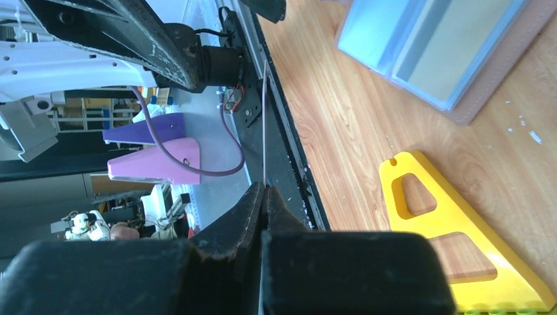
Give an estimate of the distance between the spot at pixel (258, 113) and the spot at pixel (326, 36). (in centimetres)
About 16.4 centimetres
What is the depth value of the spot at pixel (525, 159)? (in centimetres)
About 17.6 centimetres
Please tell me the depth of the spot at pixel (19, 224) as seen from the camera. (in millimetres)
About 3330 millimetres
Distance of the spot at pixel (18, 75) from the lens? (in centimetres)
About 33.1 centimetres
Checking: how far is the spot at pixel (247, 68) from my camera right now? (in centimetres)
About 45.0 centimetres
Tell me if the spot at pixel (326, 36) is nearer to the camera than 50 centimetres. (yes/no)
Yes
